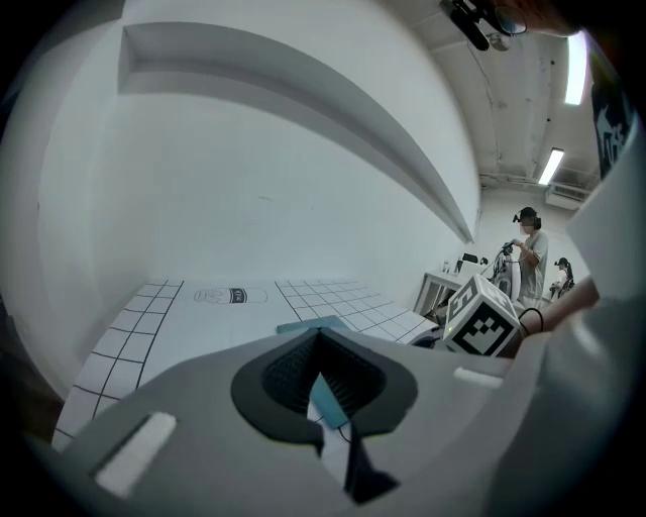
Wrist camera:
Has the thin teal strip located at column 329, row 321 got more than 200 millimeters of space between it and the camera? Don't guess: give "n/a" if it isn't shown. Answer: Yes.
What depth does the camera see the point at column 272, row 246 at? Answer: Roughly 505 millimeters.
